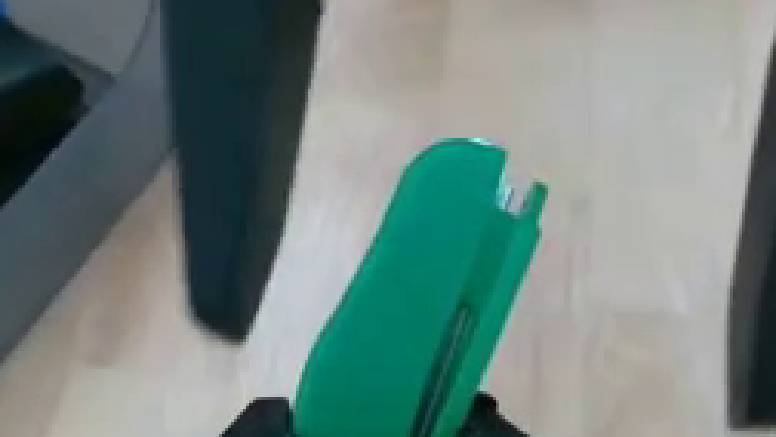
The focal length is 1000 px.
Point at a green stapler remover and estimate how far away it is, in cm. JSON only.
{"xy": [411, 336], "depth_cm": 9.4}
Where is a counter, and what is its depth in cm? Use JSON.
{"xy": [626, 158], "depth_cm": 30.3}
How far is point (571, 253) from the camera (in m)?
0.29
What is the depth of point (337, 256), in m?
0.29
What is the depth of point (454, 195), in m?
0.10
